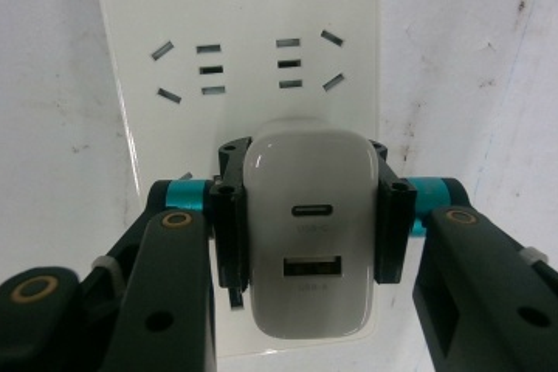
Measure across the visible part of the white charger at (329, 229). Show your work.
Real size ≈ 3.2 cm
Endpoints: (248, 229), (374, 229)
Apparent size = 374 - 248 = 126 px
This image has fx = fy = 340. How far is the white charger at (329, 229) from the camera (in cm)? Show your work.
Depth = focal length × real size / apparent size = 340 × 3.2 / 126 = 8.6 cm
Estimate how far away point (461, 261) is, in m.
0.061
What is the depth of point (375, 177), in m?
0.085
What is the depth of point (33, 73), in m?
0.130
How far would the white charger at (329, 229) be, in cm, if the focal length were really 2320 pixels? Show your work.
Depth = focal length × real size / apparent size = 2320 × 3.2 / 126 = 58.9 cm
